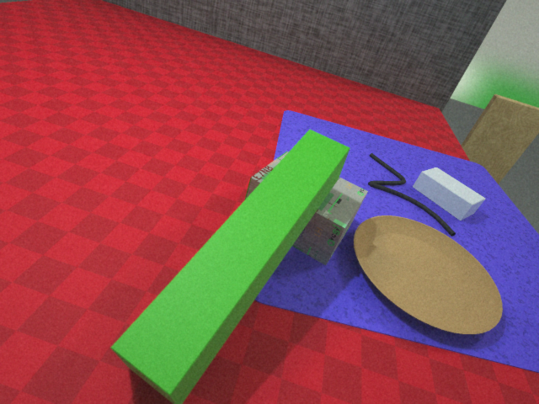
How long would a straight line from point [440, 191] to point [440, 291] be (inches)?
7.6 in
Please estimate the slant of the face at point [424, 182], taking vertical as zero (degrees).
0 deg
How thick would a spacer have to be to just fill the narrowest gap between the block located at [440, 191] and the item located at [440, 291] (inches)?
3.3 in
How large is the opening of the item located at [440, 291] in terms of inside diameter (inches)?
6.1 in
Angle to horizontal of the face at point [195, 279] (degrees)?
16 deg
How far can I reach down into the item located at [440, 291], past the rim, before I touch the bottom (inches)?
0.5 in
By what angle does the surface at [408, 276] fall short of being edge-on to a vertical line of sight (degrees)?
90 deg
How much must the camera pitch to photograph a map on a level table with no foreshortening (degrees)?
54 deg
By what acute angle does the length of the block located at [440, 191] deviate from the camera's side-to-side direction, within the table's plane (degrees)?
54 deg
